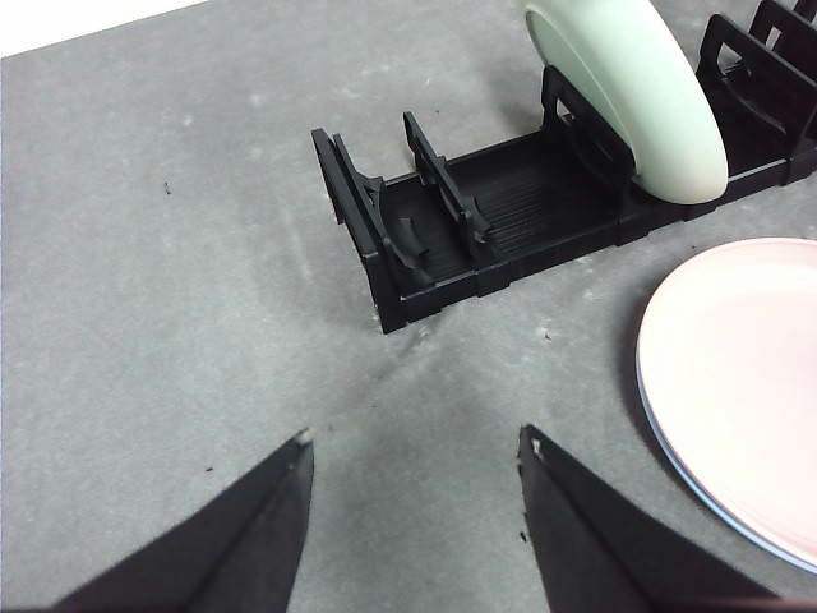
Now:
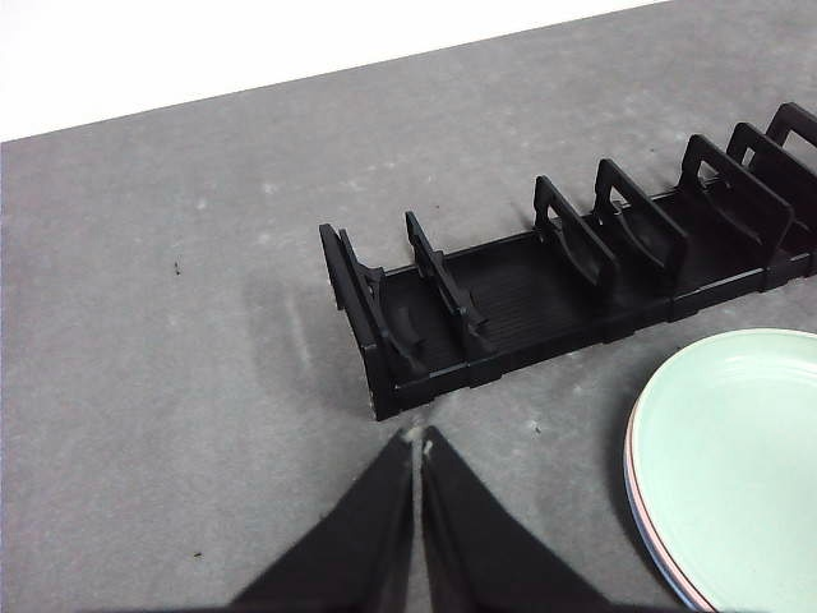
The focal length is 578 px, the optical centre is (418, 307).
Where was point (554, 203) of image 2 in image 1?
[564, 97]
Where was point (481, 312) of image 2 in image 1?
[488, 219]
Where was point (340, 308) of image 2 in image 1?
[340, 222]
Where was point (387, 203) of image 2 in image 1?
[384, 110]
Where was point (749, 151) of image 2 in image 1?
[775, 30]
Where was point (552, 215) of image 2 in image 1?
[561, 111]
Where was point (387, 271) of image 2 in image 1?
[387, 180]
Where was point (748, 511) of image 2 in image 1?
[765, 407]
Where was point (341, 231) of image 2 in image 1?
[336, 138]
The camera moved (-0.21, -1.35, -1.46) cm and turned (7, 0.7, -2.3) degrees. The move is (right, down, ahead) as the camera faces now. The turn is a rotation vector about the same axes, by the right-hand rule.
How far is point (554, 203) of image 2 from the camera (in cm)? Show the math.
Match in image 1: (564, 97)
Lens distortion: small
Without the rotation = (564, 97) rotated by (-7, -0.7, 2.3) degrees = (558, 180)
Disparity in y = 180 - 203 = -23 px
Pixels from centre = 180 - 307 = -127 px
Depth = (focal length * move down - pixels from centre * move ahead) / disparity = (578 * (-1.35) - (-127) * (-1.46)) / (-23) = (-780.3 - 185.42) / (-23) = -965.72 / (-23) = 42.0 cm
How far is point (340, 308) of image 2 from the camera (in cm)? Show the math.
Match in image 1: (340, 222)
Lens distortion: small
Without the rotation = (340, 222) rotated by (-7, -0.7, 2.3) degrees = (336, 290)
Disparity in y = 290 - 308 = -18 px
Pixels from centre = 290 - 307 = -17 px
Depth = (focal length * move down - pixels from centre * move ahead) / disparity = (578 * (-1.35) - (-17) * (-1.46)) / (-18) = (-780.3 - 24.82) / (-18) = -805.12 / (-18) = 44.7 cm
